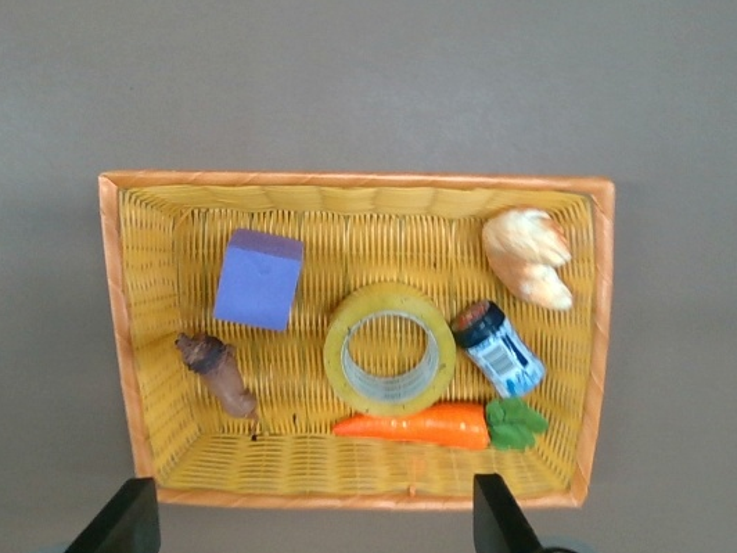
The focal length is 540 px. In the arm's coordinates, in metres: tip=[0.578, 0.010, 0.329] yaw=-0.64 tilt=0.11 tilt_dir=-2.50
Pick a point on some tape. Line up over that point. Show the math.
Tape: pixel (409, 392)
Where the gripper would land: (347, 275)
Offset right in the image ~ 0.054 m
Offset up in the image ~ -0.096 m
Image right, in the arm's axes = (cos(yaw), sin(yaw)) = (cos(-0.64), sin(-0.64)) = (0.802, -0.597)
Image up, in the arm's axes = (-sin(yaw), cos(yaw)) = (0.597, 0.802)
Move = offset right * image right + offset up * image up = 0.054 * (0.802, -0.597) + (-0.096) * (0.597, 0.802) = (-0.014, -0.109) m
Goal = tip + move = (0.578, 0.010) + (-0.014, -0.109) = (0.564, -0.099) m
Length of the move = sqrt((-0.014)**2 + (-0.109)**2) = 0.110 m
Lined up before moving (within 0.02 m)? 0.110 >= 0.02, so no
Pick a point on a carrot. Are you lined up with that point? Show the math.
Carrot: pixel (452, 424)
Where the gripper would land: (347, 275)
Offset right in the image ~ 0.094 m
Offset up in the image ~ -0.131 m
Image right, in the arm's axes = (cos(yaw), sin(yaw)) = (cos(-0.64), sin(-0.64)) = (0.802, -0.597)
Image up, in the arm's axes = (-sin(yaw), cos(yaw)) = (0.597, 0.802)
Move = offset right * image right + offset up * image up = 0.094 * (0.802, -0.597) + (-0.131) * (0.597, 0.802) = (-0.003, -0.161) m
Goal = tip + move = (0.578, 0.010) + (-0.003, -0.161) = (0.575, -0.151) m
Length of the move = sqrt((-0.003)**2 + (-0.161)**2) = 0.161 m
Lined up (within 0.02 m)? 0.161 >= 0.02, so no
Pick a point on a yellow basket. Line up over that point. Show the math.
Yellow basket: pixel (369, 229)
Where the gripper would land: (347, 275)
Offset right in the image ~ 0.020 m
Offset up in the image ~ 0.042 m
Image right, in the arm's axes = (cos(yaw), sin(yaw)) = (cos(-0.64), sin(-0.64)) = (0.802, -0.597)
Image up, in the arm's axes = (-sin(yaw), cos(yaw)) = (0.597, 0.802)
Move = offset right * image right + offset up * image up = 0.020 * (0.802, -0.597) + 0.042 * (0.597, 0.802) = (0.041, 0.022) m
Goal = tip + move = (0.578, 0.010) + (0.041, 0.022) = (0.619, 0.032) m
Length of the move = sqrt(0.041**2 + 0.022**2) = 0.047 m
Lined up before moving (within 0.02 m)? 0.047 >= 0.02, so no
